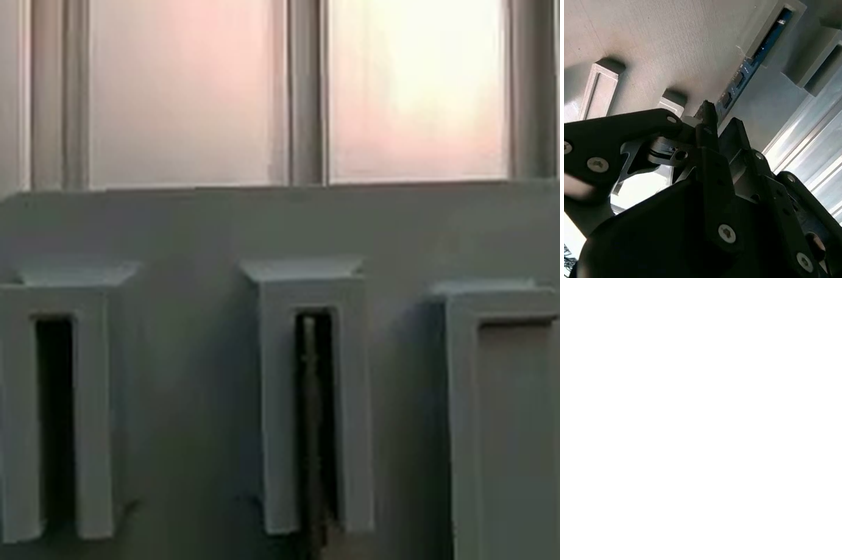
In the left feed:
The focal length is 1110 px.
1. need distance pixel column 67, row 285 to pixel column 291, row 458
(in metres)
0.041 metres
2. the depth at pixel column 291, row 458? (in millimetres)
164 millimetres
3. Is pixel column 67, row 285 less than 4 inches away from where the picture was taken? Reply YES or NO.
NO
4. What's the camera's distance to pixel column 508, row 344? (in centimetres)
17.1 centimetres
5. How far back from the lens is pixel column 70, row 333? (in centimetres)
16.0 centimetres
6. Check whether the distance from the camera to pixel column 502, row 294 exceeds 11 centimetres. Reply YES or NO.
YES
